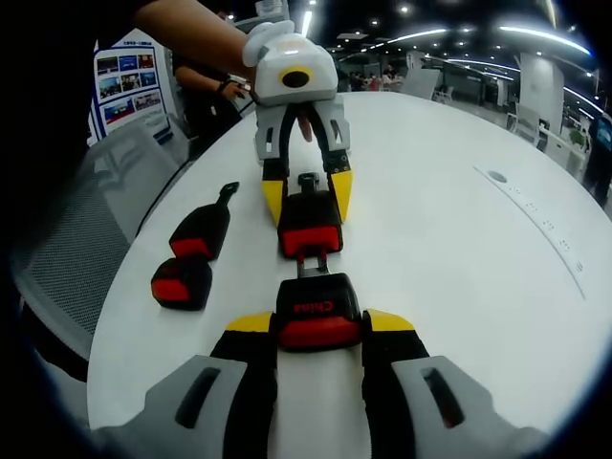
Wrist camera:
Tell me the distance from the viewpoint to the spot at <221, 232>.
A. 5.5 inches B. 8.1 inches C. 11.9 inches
B
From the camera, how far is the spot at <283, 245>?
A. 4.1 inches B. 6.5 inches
B
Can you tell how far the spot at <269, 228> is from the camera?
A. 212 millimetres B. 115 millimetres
A
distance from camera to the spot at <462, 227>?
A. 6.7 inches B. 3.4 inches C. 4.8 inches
A
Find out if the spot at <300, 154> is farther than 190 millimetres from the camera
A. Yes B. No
A
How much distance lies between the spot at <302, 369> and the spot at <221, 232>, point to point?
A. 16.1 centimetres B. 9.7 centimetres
A
